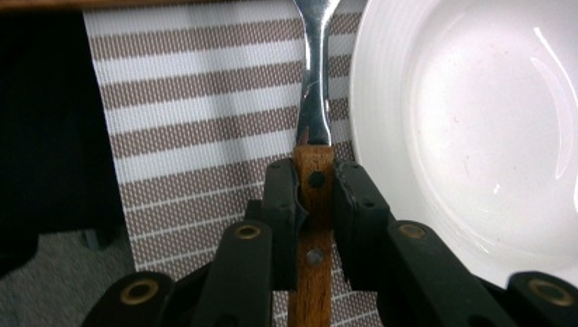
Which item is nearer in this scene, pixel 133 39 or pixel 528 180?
pixel 133 39

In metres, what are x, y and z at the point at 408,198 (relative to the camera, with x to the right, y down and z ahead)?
(0.052, 0.015, 0.133)

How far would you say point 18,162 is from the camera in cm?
20.6

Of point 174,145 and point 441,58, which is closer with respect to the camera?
point 174,145

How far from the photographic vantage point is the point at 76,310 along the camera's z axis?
2.271 ft

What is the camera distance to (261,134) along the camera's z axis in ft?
0.488

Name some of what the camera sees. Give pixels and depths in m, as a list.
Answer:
- brown-and-white striped placemat (201, 108): 0.144 m
- white ceramic plate (474, 129): 0.169 m

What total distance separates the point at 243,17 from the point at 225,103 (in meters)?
0.044

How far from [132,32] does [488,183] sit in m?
0.198

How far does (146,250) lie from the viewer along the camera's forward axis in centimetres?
13.5

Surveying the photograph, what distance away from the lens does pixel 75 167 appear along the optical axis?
214 millimetres

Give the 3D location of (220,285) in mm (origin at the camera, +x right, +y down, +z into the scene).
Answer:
(-12, 22, 53)

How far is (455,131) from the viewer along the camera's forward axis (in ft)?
0.543

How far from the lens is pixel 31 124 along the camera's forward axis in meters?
0.204

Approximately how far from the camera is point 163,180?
0.453 ft

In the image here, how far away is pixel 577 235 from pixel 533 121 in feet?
0.217

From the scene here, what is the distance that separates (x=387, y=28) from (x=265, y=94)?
6.2cm

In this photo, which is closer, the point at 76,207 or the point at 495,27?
the point at 495,27
